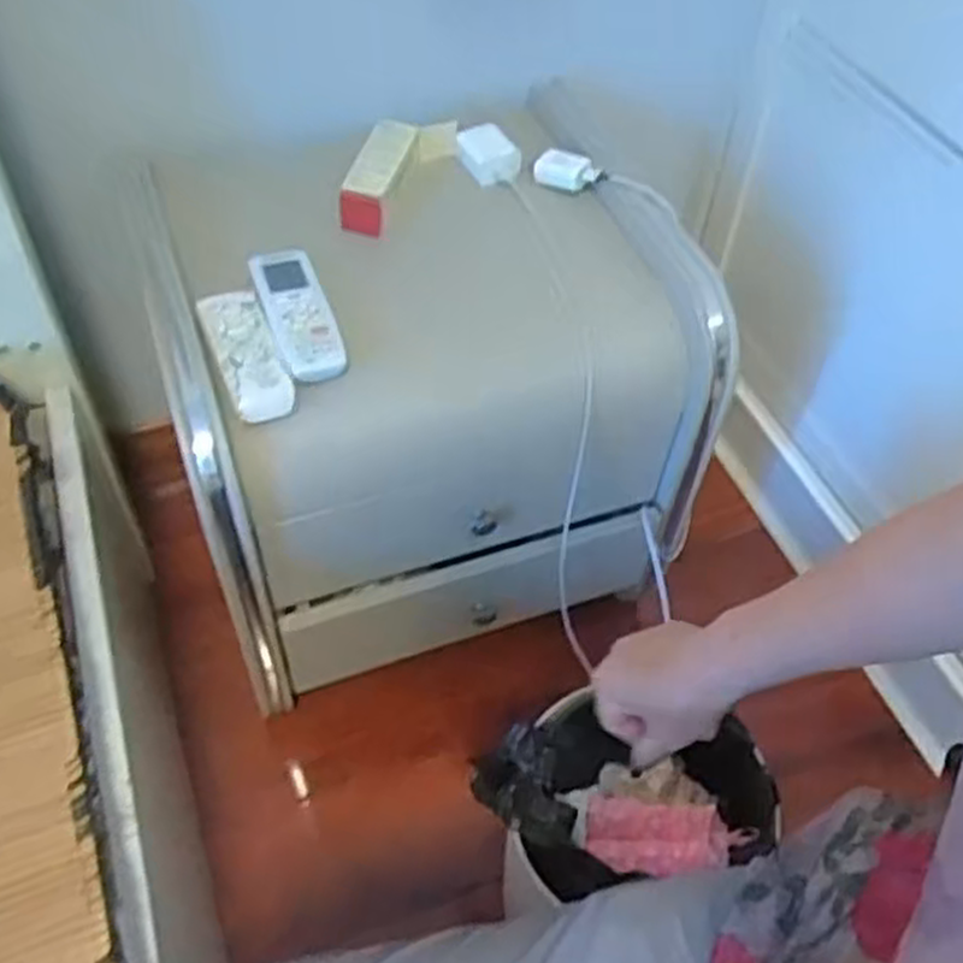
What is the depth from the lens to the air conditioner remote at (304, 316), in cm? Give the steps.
Opposite edges: (273, 253), (324, 381)
Physical size parallel to the image plane ≈ 11.6 cm
Apparent size = √((324 − 273)² + (381 − 253)²) = 138 px
Focal length ≈ 940 px
Distance from the camera = focal length × physical size / apparent size = 940 × 11.6 / 138 = 79.0 cm
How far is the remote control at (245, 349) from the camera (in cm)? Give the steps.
Opposite edges: (221, 294), (274, 420)
Physical size parallel to the image plane ≈ 11.2 cm
Apparent size = √((274 − 221)² + (420 − 294)²) = 137 px
Distance from the camera = focal length × physical size / apparent size = 940 × 11.2 / 137 = 76.8 cm
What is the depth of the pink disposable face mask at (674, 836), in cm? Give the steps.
Opposite edges: (583, 828), (744, 843)
Physical size parallel to the image plane ≈ 13.3 cm
Apparent size = √((744 − 583)² + (843 − 828)²) = 162 px
Distance from the camera = focal length × physical size / apparent size = 940 × 13.3 / 162 = 77.2 cm
